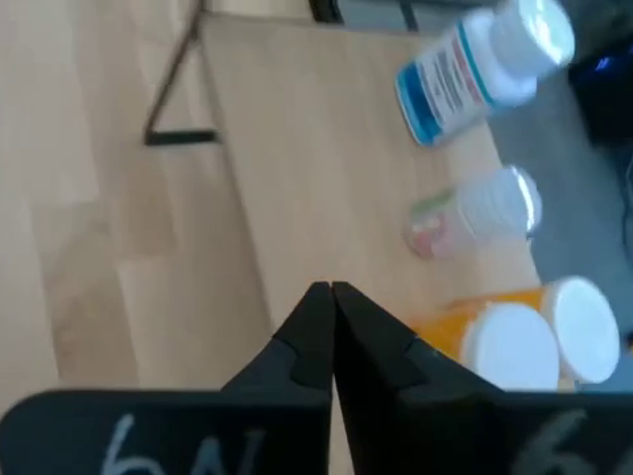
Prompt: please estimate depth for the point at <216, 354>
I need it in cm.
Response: 32.0 cm.

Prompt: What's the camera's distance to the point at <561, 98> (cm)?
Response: 246.1 cm.

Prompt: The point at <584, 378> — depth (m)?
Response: 0.188 m.

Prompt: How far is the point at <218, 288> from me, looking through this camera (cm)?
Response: 33.2 cm.

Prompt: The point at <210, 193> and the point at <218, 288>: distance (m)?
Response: 0.079 m.

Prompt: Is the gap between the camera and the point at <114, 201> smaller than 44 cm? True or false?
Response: True.

